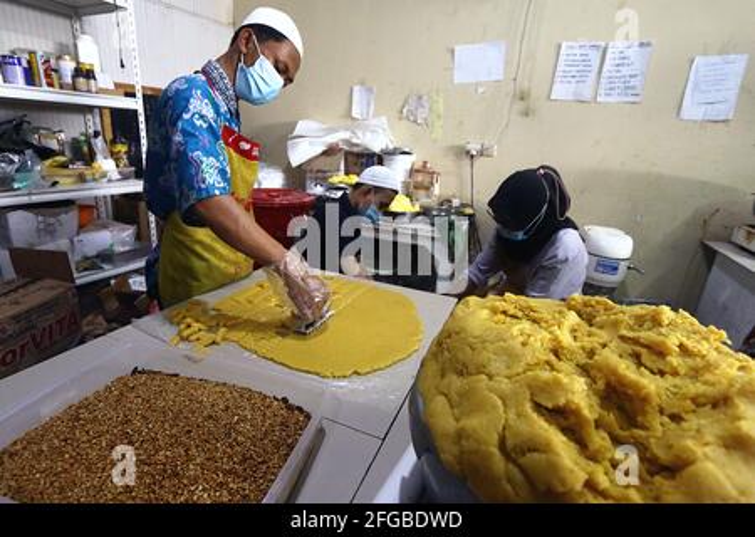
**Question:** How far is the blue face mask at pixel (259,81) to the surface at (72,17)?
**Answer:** 1.25 m.

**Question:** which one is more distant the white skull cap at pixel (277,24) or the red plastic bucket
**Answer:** The red plastic bucket.

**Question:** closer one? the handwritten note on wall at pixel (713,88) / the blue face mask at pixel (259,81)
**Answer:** The blue face mask.

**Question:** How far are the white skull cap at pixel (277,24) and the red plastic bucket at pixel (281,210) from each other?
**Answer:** 0.85 m.

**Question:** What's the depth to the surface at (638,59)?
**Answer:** 1.90 m.

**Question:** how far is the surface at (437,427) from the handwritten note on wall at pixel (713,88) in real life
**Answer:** 2.04 m.

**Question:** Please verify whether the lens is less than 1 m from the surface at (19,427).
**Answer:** Yes.

